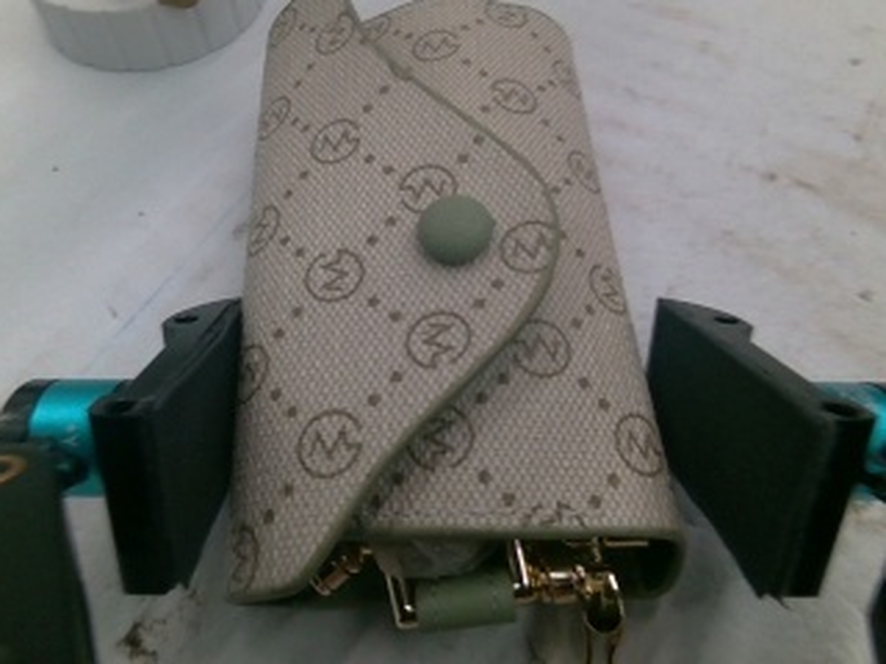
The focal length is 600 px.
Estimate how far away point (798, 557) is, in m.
0.066
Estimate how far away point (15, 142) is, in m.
0.138
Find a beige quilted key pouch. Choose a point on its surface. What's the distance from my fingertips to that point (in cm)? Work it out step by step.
Where the fingertips would meet: pixel (444, 372), depth ~ 11.4 cm
Beige quilted key pouch: pixel (452, 463), depth ~ 7.4 cm
Forward = object depth - fingertip depth = 7.4 - 11.4 = -4.0 cm
Right of the fingertips ~ -0.2 cm
Down from the fingertips ~ 0.9 cm
Straight-line distance = sqrt(forward**2 + right**2 + down**2) = sqrt((-4.0)**2 + (-0.2)**2 + 0.9**2) = 4.1 cm
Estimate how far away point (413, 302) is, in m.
0.080
